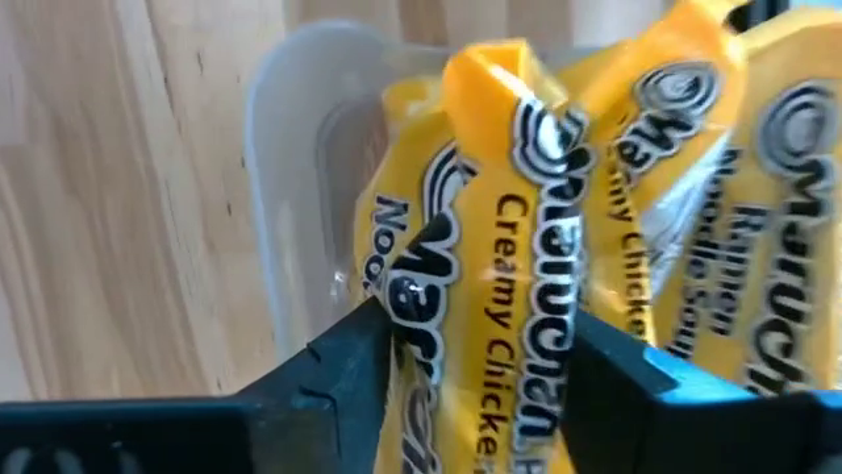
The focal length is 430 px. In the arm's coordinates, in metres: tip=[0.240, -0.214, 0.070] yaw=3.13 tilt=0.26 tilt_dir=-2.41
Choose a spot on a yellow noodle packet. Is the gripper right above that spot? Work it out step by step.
Yellow noodle packet: pixel (746, 310)
Spot straight below the gripper: (469, 310)
Error right in the picture ≈ 0.077 m
Error up in the picture ≈ -0.002 m
Picture right, in the arm's axes = (cos(yaw), sin(yaw)) = (cos(3.13), sin(3.13)) = (-1.000, 0.012)
Picture up, in the arm's axes = (-sin(yaw), cos(yaw)) = (-0.012, -1.000)
Move = error right · picture right + error up · picture up = 0.077 · (-1.000, 0.012) + (-0.002) · (-0.012, -1.000) = (-0.077, 0.003) m
Target = tip + move = (0.240, -0.214) + (-0.077, 0.003) = (0.163, -0.211) m
Distance to move = √((-0.077)² + 0.003²) = 0.077 m
Lined up (within 0.02 m)? 0.077 ≥ 0.02, so no
